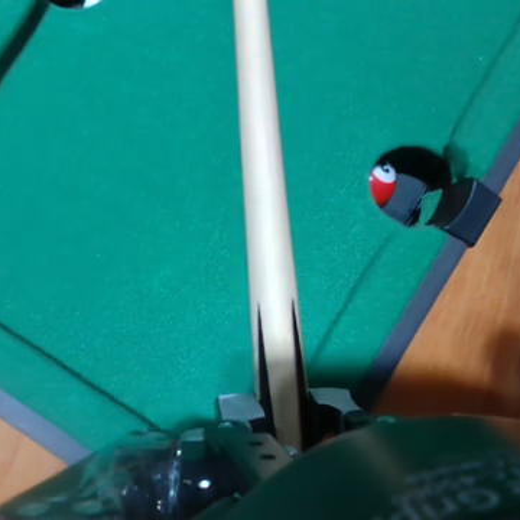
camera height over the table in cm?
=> about 33cm
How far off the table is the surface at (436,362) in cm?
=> about 0cm
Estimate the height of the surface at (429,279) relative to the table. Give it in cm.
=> about 7cm
